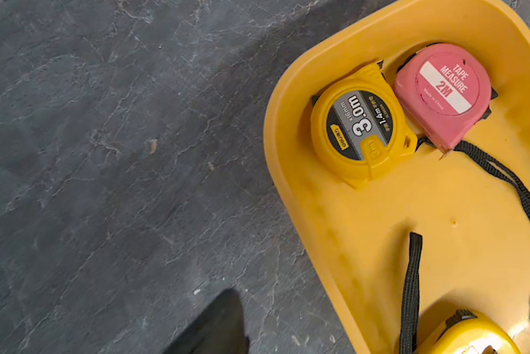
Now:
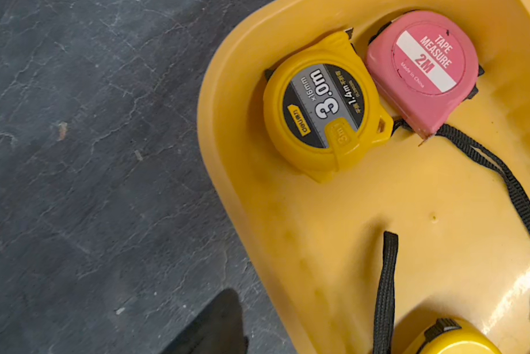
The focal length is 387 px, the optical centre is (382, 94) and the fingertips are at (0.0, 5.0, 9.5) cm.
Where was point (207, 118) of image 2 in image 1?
[271, 136]
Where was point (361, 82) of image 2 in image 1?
[390, 105]
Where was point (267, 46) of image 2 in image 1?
[315, 77]
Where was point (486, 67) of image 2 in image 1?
[499, 91]
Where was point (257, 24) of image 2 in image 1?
[308, 61]
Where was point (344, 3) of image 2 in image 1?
[376, 40]
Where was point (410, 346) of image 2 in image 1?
[434, 331]
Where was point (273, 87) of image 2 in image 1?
[318, 110]
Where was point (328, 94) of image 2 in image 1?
[362, 115]
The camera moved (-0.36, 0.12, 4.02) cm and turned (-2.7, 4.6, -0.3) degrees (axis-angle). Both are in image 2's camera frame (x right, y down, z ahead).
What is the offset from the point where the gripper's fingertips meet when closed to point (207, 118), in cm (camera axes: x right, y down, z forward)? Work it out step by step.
Match in image 1: (271, 136)
Lens distortion: small
Without the rotation = (271, 136) rotated by (2.7, -4.6, 0.3) degrees = (237, 118)
Shift in x = 237 - 207 = 30 px
Pixels from centre = 237 - 382 = -145 px
Depth = (focal length · move right - pixels from centre · move ahead) / shift = (387 · (-0.36) - (-145) · 4.02) / 30 = (-139.32 - (-582.9)) / 30 = 443.58 / 30 = 14.8 cm
Right of the camera = (x - centre x) · depth / focal length = (207 - 382) · 14.8 / 387 = -6.7 cm
Down from the camera = (y - centre y) · depth / focal length = (118 - 94) · 14.8 / 387 = 0.9 cm
From the fingertips = (right, down, depth) - fingertips = (-6.7, 0.9, 14.8) - (0.0, 5.0, 9.5) = (-6.7, -4.1, 5.3) cm
Between the fingers? no
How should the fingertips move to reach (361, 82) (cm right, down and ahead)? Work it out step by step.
Match in image 1: (390, 105)
Lens distortion: small
Without the rotation = (390, 105) rotated by (2.7, -4.6, 0.3) degrees = (359, 87)
Shift in y = 87 - 82 = 5 px, too small to triangulate
Depth by eye ≈ 20.0 cm
Right of the camera = (x - centre x) · depth / focal length = (361 - 382) · 20.0 / 387 = -1.1 cm
Down from the camera = (y - centre y) · depth / focal length = (82 - 94) · 20.0 / 387 = -0.6 cm
From the fingertips = (right, down, depth) - fingertips = (-1.1, -0.6, 20.0) - (0.0, 5.0, 9.5) = (-1.1, -5.6, 10.5) cm
Between the fingers? no
